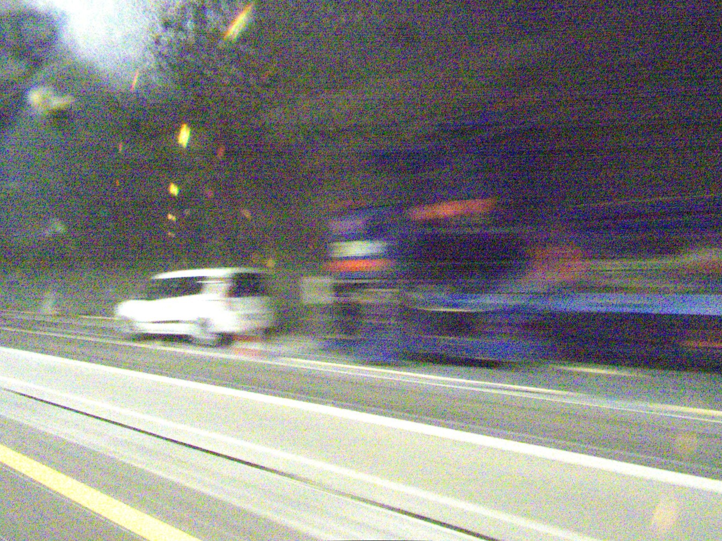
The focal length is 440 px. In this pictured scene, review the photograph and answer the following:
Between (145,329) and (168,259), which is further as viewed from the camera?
(168,259)

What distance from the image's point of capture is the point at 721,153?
7.52m

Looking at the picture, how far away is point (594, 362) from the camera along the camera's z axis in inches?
317

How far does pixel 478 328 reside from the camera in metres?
8.40

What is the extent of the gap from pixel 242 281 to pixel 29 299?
19769mm

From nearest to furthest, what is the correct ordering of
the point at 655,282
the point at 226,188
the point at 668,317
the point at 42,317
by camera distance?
the point at 668,317 < the point at 655,282 < the point at 226,188 < the point at 42,317

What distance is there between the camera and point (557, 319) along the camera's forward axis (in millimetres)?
7203

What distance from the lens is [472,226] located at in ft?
27.9

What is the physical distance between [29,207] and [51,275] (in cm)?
349

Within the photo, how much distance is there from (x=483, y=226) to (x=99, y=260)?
18.2 m

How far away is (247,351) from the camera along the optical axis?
905 cm

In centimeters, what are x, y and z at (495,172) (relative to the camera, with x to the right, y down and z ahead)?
(253, -176, 824)

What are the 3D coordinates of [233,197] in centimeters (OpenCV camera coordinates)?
(-400, -220, 1409)

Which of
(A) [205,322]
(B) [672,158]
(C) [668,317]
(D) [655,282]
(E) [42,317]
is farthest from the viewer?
(E) [42,317]

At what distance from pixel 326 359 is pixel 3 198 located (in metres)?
21.1

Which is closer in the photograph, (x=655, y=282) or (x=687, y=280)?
(x=687, y=280)

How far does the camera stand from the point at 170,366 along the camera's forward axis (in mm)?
8077

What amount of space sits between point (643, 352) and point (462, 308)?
10.6ft

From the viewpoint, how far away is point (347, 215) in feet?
30.7

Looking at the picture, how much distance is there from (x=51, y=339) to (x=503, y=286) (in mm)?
11708

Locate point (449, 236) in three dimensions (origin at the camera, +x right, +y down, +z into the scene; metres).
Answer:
(1.78, -0.65, 8.81)

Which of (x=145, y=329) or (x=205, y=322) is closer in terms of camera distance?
(x=205, y=322)

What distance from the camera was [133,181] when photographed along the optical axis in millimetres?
16023
